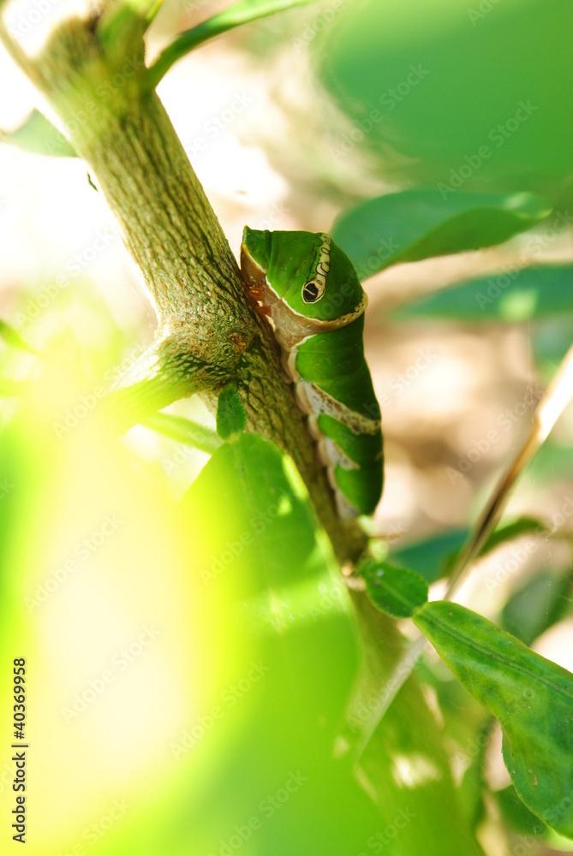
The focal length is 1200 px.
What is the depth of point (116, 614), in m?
0.117
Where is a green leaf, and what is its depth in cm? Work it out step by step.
Position in the image: (432, 224)
Opposite edges: (334, 238), (550, 209)
Span in pixels = sqrt((550 - 334)**2 + (238 - 209)**2) = 218 px
Real span ~ 3.4 cm
Distance from the camera = focal length * real span / span in pixels = 1200 * 3.4 / 218 = 18.7 cm
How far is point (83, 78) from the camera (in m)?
0.131
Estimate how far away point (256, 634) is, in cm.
12.4
